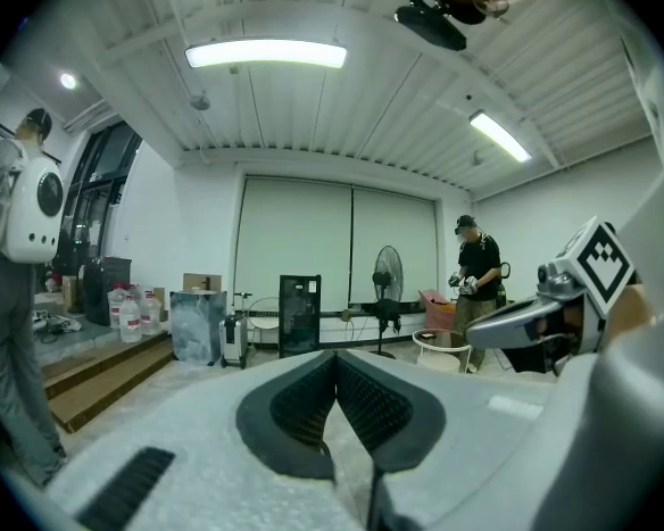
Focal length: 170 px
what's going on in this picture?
it's a wide fisheye view of a white-walled room from a gripper camera, with two people standing around, a fan, boxes and big bottles, and another gripper-like device with a black and white marker on the right.
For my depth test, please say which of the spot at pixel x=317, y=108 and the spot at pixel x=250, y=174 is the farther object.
The spot at pixel x=250, y=174 sits farther back.
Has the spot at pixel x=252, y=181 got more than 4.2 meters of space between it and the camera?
no
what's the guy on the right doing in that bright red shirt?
his shirt is actually black, and he's standing looking down at something in his hands.
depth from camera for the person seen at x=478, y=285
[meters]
1.23 meters from the camera.
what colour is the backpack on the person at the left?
mostly white
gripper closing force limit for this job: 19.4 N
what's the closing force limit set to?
19.4 N
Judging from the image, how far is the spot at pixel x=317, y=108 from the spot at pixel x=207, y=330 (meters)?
I'd say 2.83 meters.
